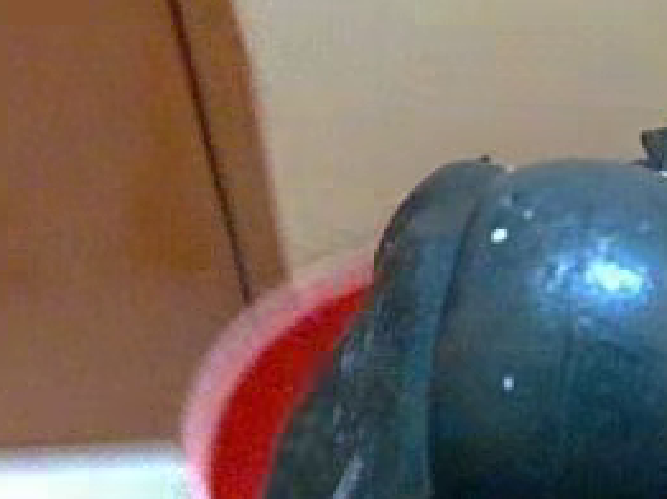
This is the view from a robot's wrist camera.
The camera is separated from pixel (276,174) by 75.5 centimetres.
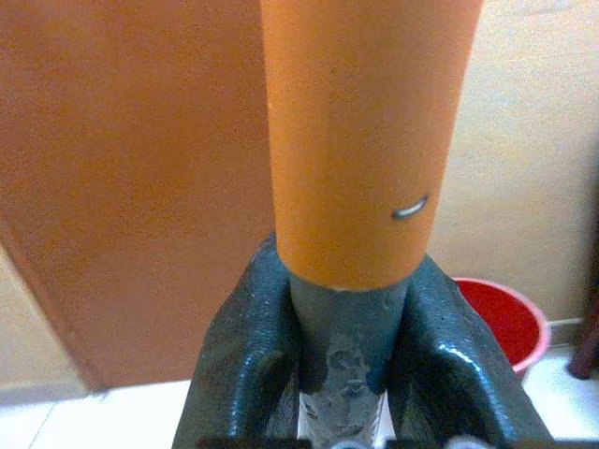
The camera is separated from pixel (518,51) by 67.7 centimetres.
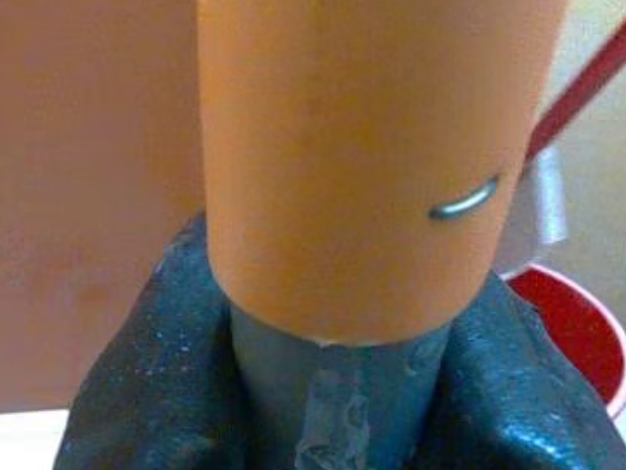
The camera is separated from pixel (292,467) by 7.2 centimetres.
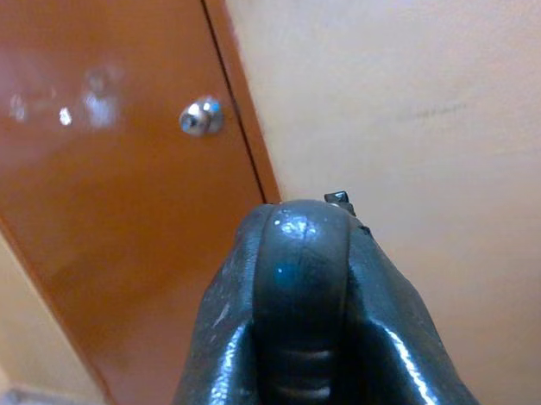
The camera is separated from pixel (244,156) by 60.9 centimetres.
